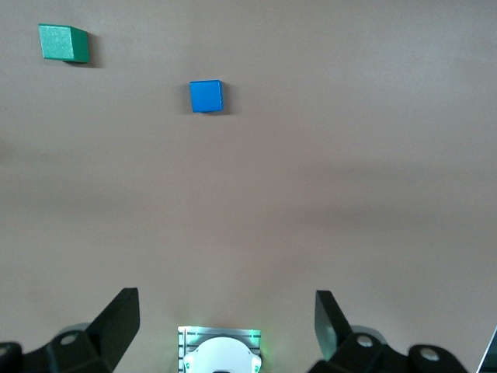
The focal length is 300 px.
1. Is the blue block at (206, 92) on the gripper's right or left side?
left
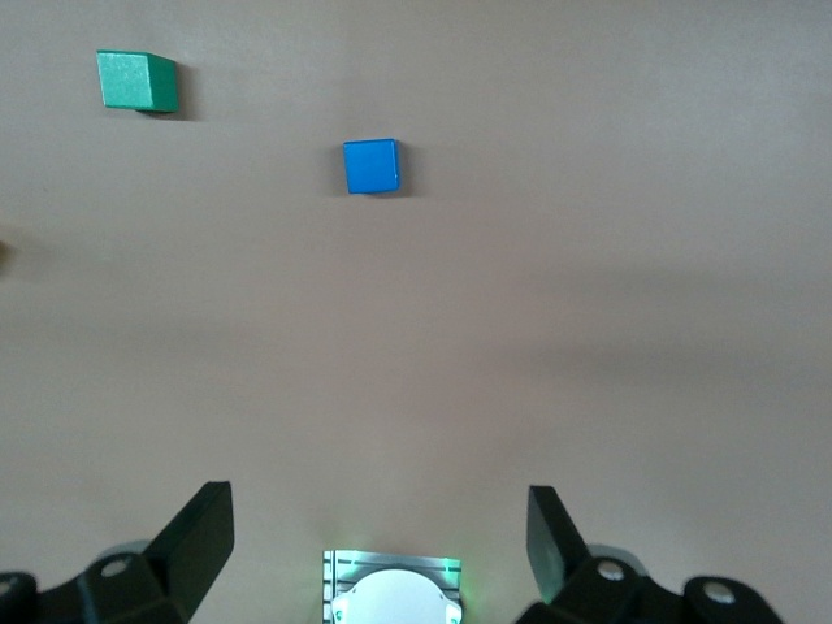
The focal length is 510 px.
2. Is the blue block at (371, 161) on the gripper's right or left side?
left
